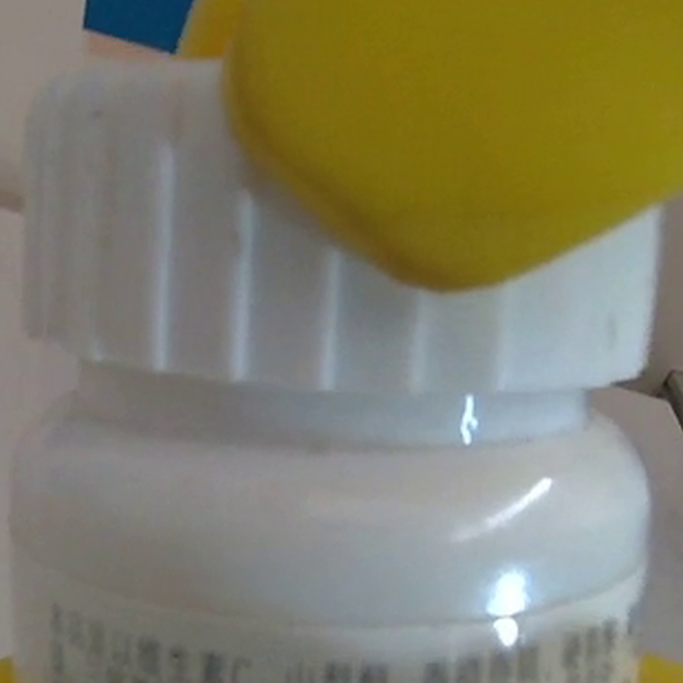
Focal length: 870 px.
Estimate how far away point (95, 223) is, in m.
0.050
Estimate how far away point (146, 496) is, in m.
0.050
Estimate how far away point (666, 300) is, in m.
0.642
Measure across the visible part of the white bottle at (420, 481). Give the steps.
True span: about 4.2 cm
Edge pixels: (16, 469), (646, 488)
Apparent span = sqrt((646 - 16)^2 + (488 - 469)^2) = 630 px
